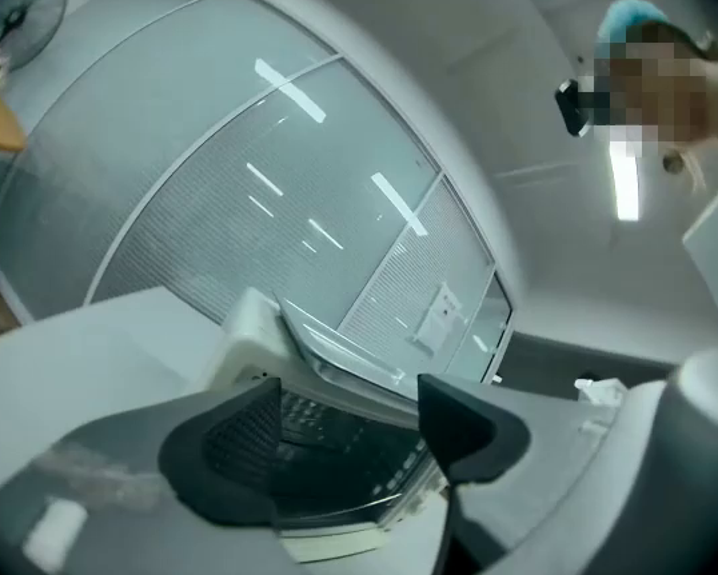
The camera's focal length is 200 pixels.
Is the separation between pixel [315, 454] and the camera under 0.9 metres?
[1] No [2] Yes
[2] Yes
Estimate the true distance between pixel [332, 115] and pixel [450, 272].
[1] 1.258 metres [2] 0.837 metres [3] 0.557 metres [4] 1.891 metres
[1] 1.258 metres
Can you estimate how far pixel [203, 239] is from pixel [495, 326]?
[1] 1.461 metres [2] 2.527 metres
[2] 2.527 metres
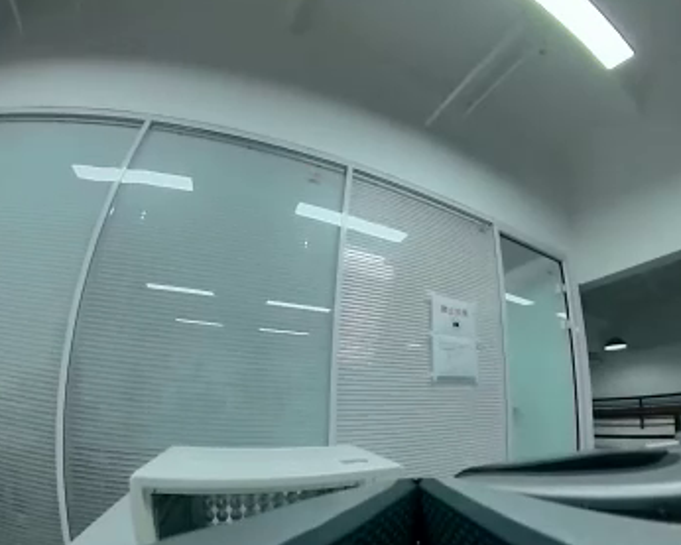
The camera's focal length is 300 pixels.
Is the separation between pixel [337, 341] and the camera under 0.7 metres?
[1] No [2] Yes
[1] No
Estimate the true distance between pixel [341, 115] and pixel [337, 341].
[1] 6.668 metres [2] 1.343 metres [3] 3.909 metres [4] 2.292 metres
[2] 1.343 metres
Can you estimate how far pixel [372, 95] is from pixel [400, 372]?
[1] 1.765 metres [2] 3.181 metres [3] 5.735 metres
[1] 1.765 metres
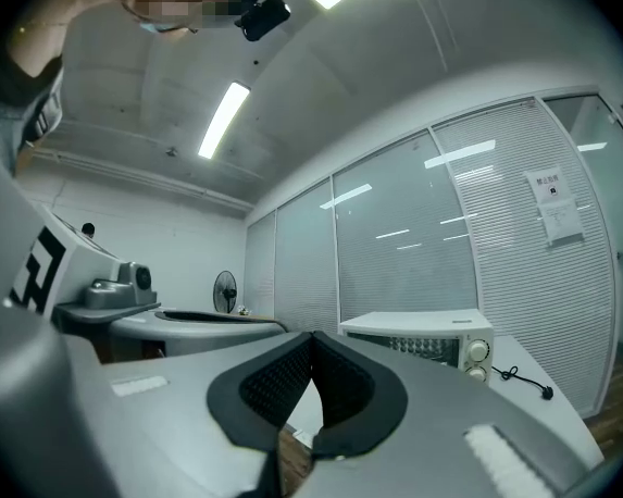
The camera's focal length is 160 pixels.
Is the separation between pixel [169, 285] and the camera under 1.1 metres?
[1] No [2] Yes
[1] No
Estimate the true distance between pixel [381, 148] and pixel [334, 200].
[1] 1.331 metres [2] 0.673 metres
[2] 0.673 metres
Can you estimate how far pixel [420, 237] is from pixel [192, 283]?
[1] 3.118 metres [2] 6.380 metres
[1] 3.118 metres
